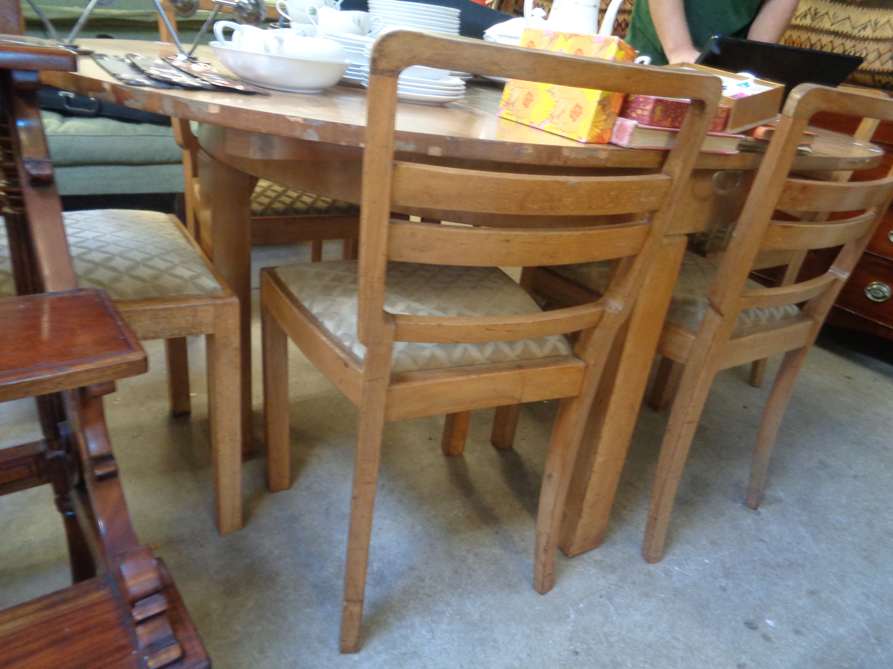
How long is the white ceramic bowl at <280, 71> in reality? (Unit: centimetres)
Measured along its longest side, the white ceramic bowl at <280, 71> is about 22 cm.

Distance from the red patterned book at <666, 137> to the wooden box at <747, 104>? (Unit: centimetres)
A straight line from the wooden box at <747, 104> to the red patterned book at <666, 137> would be 21 cm long.

